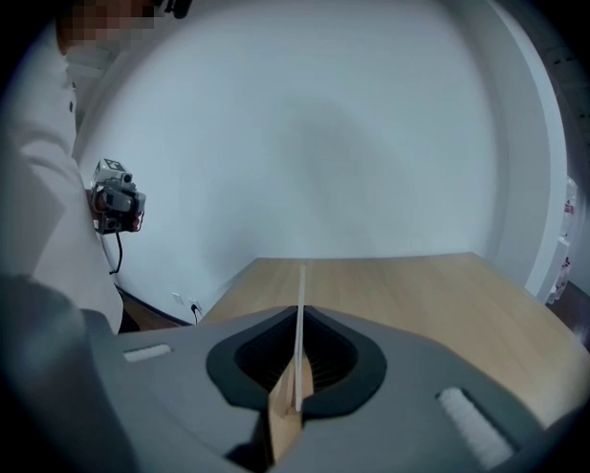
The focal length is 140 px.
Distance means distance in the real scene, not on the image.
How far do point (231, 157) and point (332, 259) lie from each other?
549mm

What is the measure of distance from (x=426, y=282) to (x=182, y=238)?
3.500 ft

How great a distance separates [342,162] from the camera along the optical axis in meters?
0.428

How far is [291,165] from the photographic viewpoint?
1.518 feet

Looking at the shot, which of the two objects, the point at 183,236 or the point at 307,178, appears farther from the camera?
the point at 183,236

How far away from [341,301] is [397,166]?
46.4cm

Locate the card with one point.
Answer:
[300, 319]

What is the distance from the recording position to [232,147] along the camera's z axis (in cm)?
47.8

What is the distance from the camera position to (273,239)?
56.1 cm

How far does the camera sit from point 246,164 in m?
0.489

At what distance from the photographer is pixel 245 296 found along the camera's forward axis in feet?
1.283

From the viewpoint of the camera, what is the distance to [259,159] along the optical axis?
47.5 centimetres

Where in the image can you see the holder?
[299,363]

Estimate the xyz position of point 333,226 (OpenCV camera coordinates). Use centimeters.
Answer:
(13.6, -3.6, 50.0)

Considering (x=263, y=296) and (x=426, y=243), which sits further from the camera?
(x=426, y=243)

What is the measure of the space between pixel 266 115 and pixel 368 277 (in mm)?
648

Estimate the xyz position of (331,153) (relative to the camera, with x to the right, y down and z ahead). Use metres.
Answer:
(0.118, -0.272, 0.426)

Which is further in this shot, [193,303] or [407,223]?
[193,303]

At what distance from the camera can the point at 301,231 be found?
20.78 inches
